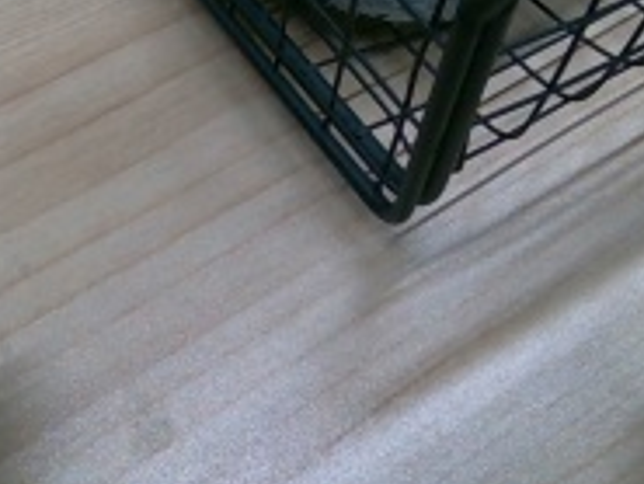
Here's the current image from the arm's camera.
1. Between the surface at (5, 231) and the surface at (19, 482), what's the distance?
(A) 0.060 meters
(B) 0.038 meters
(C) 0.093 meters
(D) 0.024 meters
(B) 0.038 meters
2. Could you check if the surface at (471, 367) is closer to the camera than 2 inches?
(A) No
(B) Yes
(A) No
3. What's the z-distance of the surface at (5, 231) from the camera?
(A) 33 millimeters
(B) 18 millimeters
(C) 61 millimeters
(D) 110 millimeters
(D) 110 millimeters
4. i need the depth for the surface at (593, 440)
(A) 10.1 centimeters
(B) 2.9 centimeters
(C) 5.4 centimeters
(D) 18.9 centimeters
(A) 10.1 centimeters
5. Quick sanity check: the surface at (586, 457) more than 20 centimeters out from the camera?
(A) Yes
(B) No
(B) No
